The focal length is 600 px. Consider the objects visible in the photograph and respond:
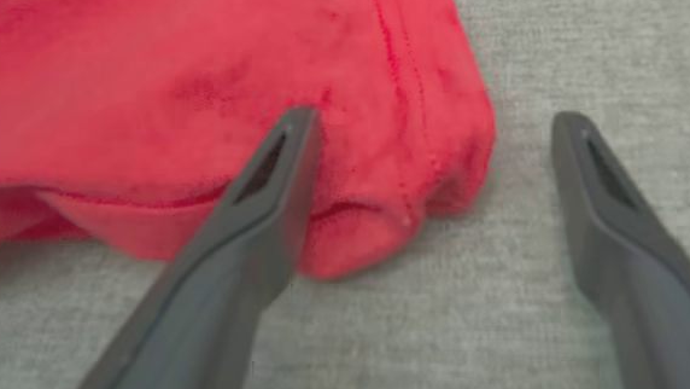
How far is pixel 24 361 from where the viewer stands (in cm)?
11.8

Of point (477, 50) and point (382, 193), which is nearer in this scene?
point (382, 193)

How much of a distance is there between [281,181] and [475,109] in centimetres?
3.8

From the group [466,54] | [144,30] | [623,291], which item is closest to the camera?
[623,291]

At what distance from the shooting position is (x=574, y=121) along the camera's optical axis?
0.10 meters

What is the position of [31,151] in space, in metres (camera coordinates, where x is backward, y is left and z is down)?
(-0.115, 0.055, -0.008)

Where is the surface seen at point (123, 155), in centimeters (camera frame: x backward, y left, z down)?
(-11.3, 3.9, -0.8)

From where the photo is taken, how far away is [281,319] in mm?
107

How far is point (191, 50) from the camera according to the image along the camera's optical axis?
0.12 meters

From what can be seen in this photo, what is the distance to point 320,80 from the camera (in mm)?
118

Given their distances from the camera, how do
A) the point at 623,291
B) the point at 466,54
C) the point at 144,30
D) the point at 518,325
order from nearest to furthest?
the point at 623,291
the point at 518,325
the point at 466,54
the point at 144,30

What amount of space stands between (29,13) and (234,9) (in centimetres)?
5.7

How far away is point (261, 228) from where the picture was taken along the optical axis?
3.36 inches

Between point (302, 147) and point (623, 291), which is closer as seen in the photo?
point (623, 291)

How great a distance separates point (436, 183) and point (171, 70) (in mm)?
57

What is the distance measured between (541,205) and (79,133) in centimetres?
8.5

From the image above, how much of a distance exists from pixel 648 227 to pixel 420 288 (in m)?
0.04

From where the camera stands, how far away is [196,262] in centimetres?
8.1

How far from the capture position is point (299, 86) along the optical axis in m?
0.12

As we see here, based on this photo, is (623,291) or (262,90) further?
(262,90)

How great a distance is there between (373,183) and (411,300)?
21 mm

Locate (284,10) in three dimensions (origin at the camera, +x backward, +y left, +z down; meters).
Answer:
(-0.125, 0.013, -0.039)

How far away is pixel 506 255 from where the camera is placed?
10.0 cm
